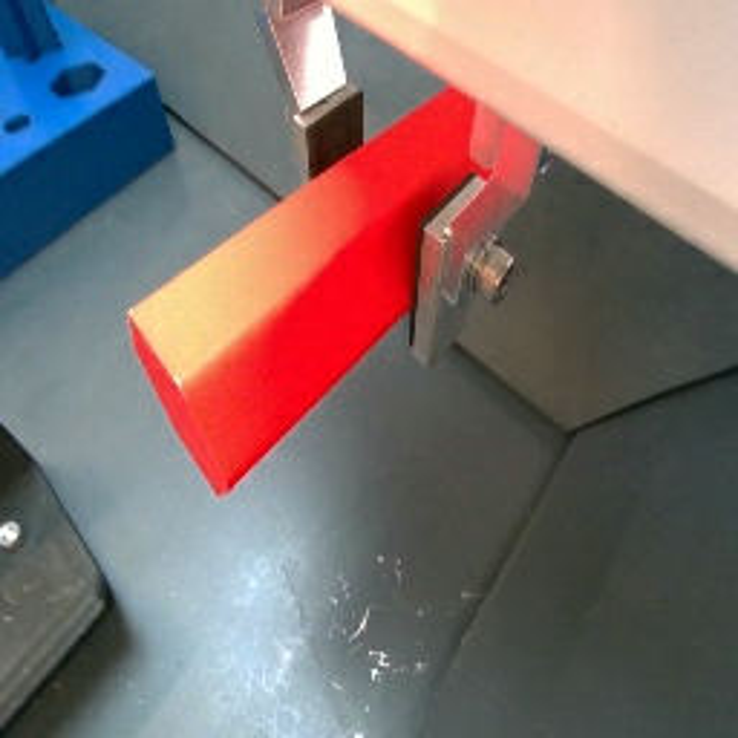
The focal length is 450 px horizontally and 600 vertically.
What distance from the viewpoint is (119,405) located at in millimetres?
271

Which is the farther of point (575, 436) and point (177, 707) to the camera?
point (575, 436)

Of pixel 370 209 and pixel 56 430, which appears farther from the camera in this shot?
pixel 56 430

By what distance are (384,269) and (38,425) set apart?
0.255 metres

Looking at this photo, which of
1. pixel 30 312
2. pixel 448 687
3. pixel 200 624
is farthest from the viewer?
pixel 30 312

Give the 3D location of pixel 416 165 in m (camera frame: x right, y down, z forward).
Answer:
(0.015, -0.040, 0.117)

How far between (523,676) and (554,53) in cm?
16.9

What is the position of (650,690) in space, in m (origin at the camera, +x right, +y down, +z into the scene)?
(0.094, 0.078, 0.144)

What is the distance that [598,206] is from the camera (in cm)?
22.9

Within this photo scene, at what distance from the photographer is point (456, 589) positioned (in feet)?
0.714

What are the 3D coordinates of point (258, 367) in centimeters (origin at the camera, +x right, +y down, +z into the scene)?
(-2.1, 0.0, 9.3)

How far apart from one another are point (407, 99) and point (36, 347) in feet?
0.891

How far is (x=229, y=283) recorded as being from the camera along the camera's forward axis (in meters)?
0.095

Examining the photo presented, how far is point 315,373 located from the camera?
0.106 meters

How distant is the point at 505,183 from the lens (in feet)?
0.350

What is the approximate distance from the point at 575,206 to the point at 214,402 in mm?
215

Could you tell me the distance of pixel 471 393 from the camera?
269 mm

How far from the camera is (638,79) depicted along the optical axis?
54 millimetres

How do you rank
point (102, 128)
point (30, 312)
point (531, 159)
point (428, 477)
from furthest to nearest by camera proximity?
point (102, 128) → point (30, 312) → point (428, 477) → point (531, 159)

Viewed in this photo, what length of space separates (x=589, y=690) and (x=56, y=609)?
230 mm

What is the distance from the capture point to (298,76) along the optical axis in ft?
0.425

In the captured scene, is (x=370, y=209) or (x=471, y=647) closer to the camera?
(x=370, y=209)

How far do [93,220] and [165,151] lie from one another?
7.7 centimetres
